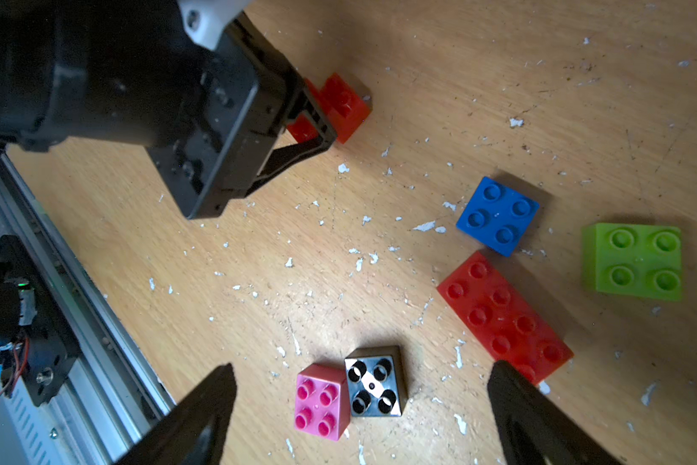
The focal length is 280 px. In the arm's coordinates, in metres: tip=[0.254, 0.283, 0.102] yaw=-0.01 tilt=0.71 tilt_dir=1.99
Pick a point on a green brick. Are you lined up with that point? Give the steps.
Green brick: at (633, 258)
Spot straight below the gripper: (404, 325)
Gap right in the image: about 0.113 m
Gap up in the image: about 0.039 m
Image right, in the arm's axes = (cos(yaw), sin(yaw)) = (cos(-0.01), sin(-0.01)) = (1.000, -0.010)
Image up, in the arm's axes = (-sin(yaw), cos(yaw)) = (0.010, 1.000)
Move = gap right * image right + gap up * image up = 0.113 * (1.000, -0.010) + 0.039 * (0.010, 1.000) = (0.113, 0.038) m
Target = tip + move = (0.254, 0.283) + (0.113, 0.038) = (0.367, 0.321) m
Length of the move = sqrt(0.113^2 + 0.038^2) = 0.119 m
Lined up (within 0.02 m)? 0.119 >= 0.02, so no
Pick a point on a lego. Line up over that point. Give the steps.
Lego: at (503, 322)
Spot straight below the gripper: (404, 325)
Gap right in the image: about 0.055 m
Gap up in the image: about 0.009 m
Image right, in the arm's axes = (cos(yaw), sin(yaw)) = (cos(-0.01), sin(-0.01)) = (1.000, -0.010)
Image up, in the arm's axes = (-sin(yaw), cos(yaw)) = (0.010, 1.000)
Move = gap right * image right + gap up * image up = 0.055 * (1.000, -0.010) + 0.009 * (0.010, 1.000) = (0.055, 0.008) m
Target = tip + move = (0.254, 0.283) + (0.055, 0.008) = (0.309, 0.291) m
Length of the move = sqrt(0.055^2 + 0.008^2) = 0.056 m
Lined up before the move (within 0.02 m)? 0.056 >= 0.02, so no
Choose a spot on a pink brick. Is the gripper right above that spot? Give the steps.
Pink brick: at (322, 397)
Spot straight below the gripper: (404, 325)
Gap right in the image: about -0.049 m
Gap up in the image: about -0.039 m
Image right, in the arm's axes = (cos(yaw), sin(yaw)) = (cos(-0.01), sin(-0.01)) = (1.000, -0.010)
Image up, in the arm's axes = (-sin(yaw), cos(yaw)) = (0.010, 1.000)
Move = gap right * image right + gap up * image up = -0.049 * (1.000, -0.010) + (-0.039) * (0.010, 1.000) = (-0.049, -0.039) m
Target = tip + move = (0.254, 0.283) + (-0.049, -0.039) = (0.205, 0.244) m
Length of the move = sqrt((-0.049)^2 + (-0.039)^2) = 0.063 m
Lined up (within 0.02 m)? 0.063 >= 0.02, so no
